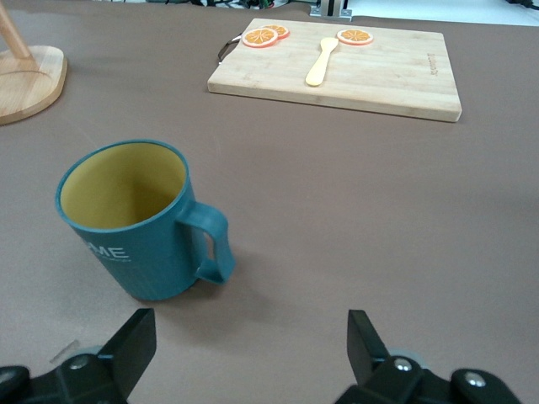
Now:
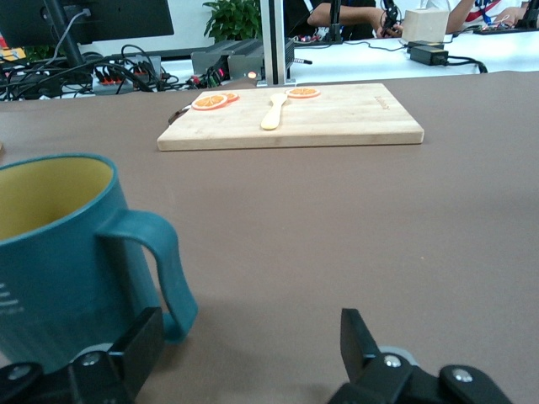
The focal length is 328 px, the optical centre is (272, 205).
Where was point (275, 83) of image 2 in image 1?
[330, 14]
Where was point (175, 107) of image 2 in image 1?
[225, 33]
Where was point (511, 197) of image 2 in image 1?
[514, 200]
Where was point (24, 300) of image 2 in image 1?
[132, 256]
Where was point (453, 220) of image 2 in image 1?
[452, 215]
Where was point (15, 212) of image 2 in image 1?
[112, 178]
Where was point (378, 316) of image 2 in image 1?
[363, 287]
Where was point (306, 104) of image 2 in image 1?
[355, 54]
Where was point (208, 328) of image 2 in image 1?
[240, 274]
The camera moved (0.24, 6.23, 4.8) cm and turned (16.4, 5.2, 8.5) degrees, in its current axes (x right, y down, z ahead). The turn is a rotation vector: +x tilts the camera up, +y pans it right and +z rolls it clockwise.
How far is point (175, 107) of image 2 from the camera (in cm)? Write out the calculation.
Same point in image 1: (225, 33)
Lens distortion: small
Without the rotation = (225, 33) rotated by (-16.4, -5.2, -8.5) degrees = (184, 147)
Shift in y = 147 - 107 = 40 px
Pixels from centre = 147 - 205 = -58 px
Depth = (focal length × move down - pixels from centre × move ahead) / shift = (328 × 6.23 - (-58) × 4.8) / 40 = (2043.44 - (-278.4)) / 40 = 2321.84 / 40 = 58.0 cm
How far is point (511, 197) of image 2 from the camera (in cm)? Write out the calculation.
Same point in image 1: (514, 200)
Lens distortion: small
Without the rotation = (514, 200) rotated by (-16.4, -5.2, -8.5) degrees = (479, 260)
Shift in y = 260 - 197 = 63 px
Pixels from centre = 260 - 205 = 55 px
Depth = (focal length × move down - pixels from centre × move ahead) / shift = (328 × 6.23 - 55 × 4.8) / 63 = (2043.44 - 264) / 63 = 1779.44 / 63 = 28.2 cm
